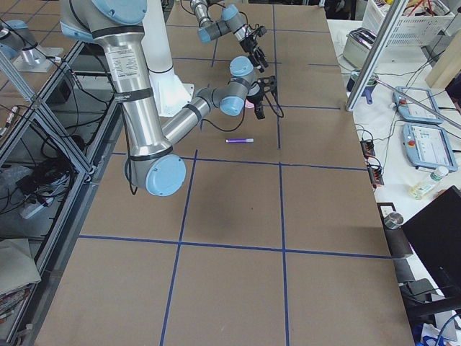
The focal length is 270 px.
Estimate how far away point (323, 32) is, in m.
1.937
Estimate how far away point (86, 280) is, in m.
0.946
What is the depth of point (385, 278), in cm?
95.2
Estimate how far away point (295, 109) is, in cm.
145.3
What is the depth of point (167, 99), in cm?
140.8
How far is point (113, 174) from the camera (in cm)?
120.1
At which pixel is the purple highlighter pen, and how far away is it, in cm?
(244, 140), 131.4 cm
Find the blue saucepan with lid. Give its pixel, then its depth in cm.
(373, 80), 162.9 cm
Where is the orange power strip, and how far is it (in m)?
(368, 148), 1.375 m
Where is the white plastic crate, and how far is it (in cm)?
(419, 22), 184.3 cm
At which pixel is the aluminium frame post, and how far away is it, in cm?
(380, 49), 113.3 cm
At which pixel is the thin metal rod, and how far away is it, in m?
(449, 121), 1.493 m
